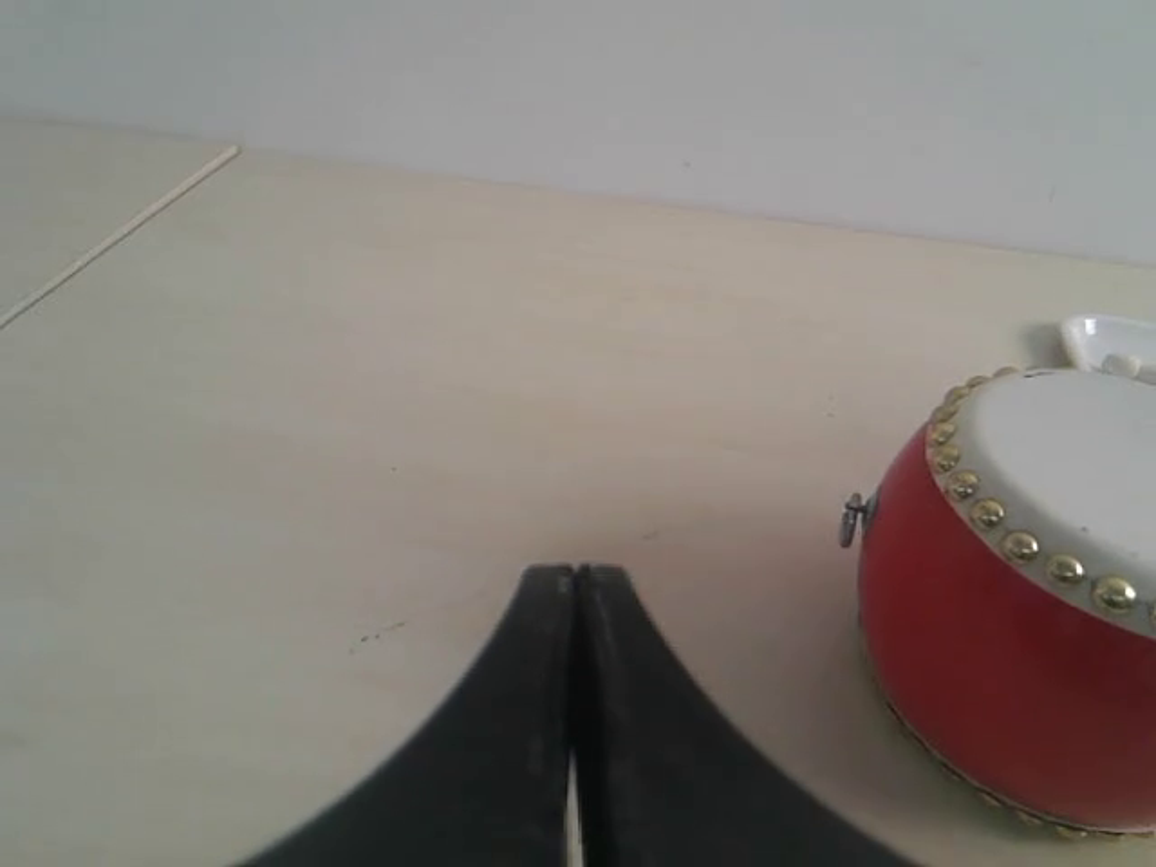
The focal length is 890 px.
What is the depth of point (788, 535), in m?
0.38
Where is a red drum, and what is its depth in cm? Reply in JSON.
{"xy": [1008, 551], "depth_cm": 23.9}
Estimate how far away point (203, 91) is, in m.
0.69
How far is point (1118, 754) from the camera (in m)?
0.24
